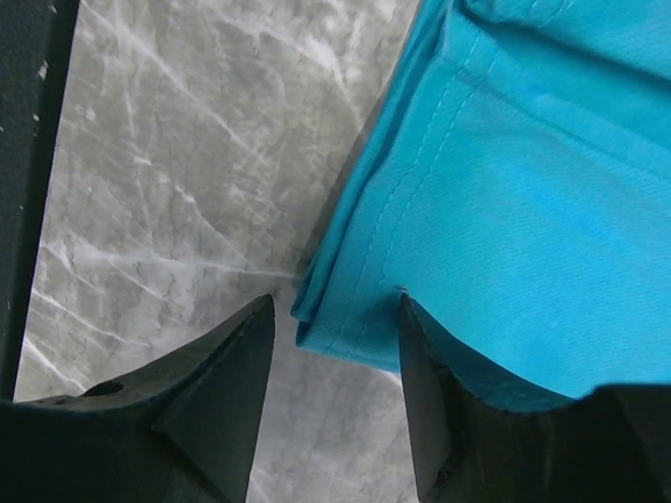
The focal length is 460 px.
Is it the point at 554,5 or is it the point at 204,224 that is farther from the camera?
the point at 204,224

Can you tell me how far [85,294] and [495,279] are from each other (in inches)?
5.36

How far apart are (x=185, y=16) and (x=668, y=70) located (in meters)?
0.129

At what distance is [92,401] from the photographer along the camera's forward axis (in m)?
0.067

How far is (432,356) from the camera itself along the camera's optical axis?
0.094 m

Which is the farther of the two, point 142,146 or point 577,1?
point 142,146

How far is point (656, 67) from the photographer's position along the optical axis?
118mm

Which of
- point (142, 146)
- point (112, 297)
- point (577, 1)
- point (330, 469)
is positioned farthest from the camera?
point (330, 469)

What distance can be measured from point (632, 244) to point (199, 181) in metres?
0.141

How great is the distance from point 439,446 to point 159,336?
0.115 m

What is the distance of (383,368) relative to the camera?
16.2 cm

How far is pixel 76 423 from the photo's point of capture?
0.150 ft

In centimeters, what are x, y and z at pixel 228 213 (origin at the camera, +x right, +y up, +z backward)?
(-3.3, 1.2, -14.4)

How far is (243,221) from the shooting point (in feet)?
0.475

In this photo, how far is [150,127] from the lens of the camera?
5.18 inches

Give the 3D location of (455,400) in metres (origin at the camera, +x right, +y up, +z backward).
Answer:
(0.019, -0.023, -0.071)

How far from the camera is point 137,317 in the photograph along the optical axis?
15.8cm

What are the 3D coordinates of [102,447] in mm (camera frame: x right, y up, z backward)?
(-26, -22, -51)

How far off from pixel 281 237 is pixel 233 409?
0.201ft

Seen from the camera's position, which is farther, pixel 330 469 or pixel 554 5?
pixel 330 469

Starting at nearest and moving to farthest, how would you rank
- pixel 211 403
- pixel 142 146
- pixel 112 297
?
pixel 211 403 < pixel 142 146 < pixel 112 297

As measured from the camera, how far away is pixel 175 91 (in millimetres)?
128

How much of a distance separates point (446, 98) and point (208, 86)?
66 millimetres
